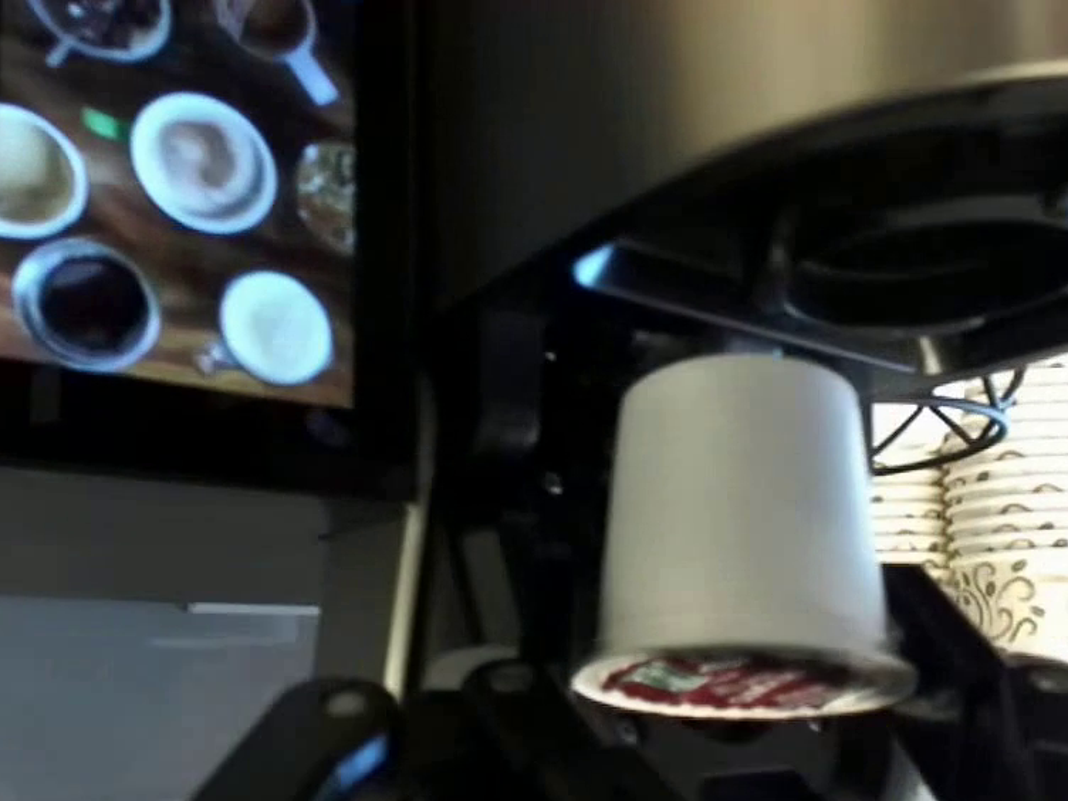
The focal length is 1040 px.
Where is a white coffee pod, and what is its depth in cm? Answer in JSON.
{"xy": [746, 499], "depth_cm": 14.0}
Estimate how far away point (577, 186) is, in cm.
15.7
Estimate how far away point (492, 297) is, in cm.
17.8
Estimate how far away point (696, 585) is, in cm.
13.6
